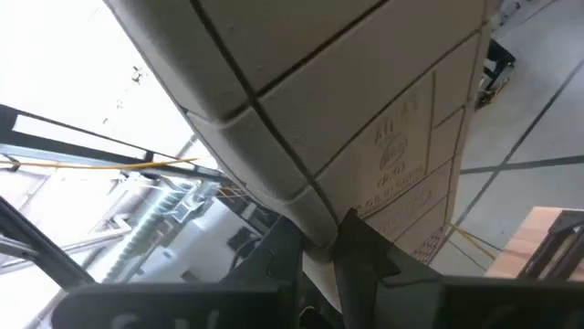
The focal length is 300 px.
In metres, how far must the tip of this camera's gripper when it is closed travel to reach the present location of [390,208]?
0.032

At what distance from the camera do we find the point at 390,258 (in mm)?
68

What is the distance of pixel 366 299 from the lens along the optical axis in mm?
69

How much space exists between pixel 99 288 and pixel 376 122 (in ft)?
0.259

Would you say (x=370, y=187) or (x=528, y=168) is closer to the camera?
(x=370, y=187)

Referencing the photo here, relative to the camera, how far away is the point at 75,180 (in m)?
3.282

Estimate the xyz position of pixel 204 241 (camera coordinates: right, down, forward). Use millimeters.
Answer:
(-1304, 1142, 4554)

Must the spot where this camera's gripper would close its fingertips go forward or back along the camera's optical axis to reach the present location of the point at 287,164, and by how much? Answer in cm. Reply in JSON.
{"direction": "back", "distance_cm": 3.2}

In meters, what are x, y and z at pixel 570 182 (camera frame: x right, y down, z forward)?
(1.861, 0.099, 1.945)

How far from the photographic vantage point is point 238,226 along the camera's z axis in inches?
184.93

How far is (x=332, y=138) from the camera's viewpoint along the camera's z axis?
3.23 inches

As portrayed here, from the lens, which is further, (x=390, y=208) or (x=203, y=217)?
(x=203, y=217)

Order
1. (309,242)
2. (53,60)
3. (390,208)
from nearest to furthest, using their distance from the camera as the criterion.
(309,242) < (390,208) < (53,60)

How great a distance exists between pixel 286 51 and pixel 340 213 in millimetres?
57

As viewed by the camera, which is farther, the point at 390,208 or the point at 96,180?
the point at 96,180

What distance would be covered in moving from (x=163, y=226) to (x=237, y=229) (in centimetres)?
109.0

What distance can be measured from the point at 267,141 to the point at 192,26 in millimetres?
29

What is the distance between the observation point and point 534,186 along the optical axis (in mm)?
2204

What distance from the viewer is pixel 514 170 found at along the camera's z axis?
101.37 inches

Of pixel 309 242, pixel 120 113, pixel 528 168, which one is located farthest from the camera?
pixel 120 113

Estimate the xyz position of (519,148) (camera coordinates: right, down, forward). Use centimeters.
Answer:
(211.6, -17.3, 270.2)

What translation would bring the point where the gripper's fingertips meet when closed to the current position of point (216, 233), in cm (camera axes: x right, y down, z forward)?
(-114.5, 100.9, 450.1)

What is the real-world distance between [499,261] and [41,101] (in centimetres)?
289.5

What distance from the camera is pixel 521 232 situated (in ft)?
2.442

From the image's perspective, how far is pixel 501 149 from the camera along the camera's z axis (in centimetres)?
297.0

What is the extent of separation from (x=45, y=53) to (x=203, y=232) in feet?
10.290

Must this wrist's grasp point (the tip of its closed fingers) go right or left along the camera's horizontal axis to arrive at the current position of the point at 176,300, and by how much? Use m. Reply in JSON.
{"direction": "left", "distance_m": 0.024}
